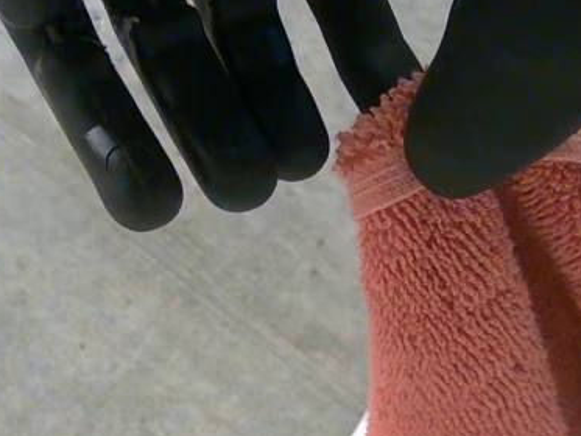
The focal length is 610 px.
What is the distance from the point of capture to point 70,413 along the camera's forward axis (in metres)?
0.67

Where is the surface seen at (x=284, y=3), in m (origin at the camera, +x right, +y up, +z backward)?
(-0.009, 0.301, -0.857)

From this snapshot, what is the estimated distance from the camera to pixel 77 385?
676mm

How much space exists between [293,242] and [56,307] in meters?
0.29

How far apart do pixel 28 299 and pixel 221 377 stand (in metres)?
0.23

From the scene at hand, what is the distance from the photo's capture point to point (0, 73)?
73.3cm

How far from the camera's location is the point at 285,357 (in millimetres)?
742

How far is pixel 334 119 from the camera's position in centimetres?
83.4

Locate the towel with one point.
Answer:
[492,363]

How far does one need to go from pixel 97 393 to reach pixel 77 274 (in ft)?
0.44

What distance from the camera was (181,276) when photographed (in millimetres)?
733

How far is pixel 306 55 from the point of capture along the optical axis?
2.775 feet

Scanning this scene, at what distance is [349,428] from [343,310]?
0.14m

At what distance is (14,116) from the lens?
726 millimetres

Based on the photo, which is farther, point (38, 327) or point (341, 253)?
point (341, 253)

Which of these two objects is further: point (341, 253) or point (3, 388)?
point (341, 253)

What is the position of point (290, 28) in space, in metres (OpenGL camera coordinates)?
(0.000, 0.264, -0.850)
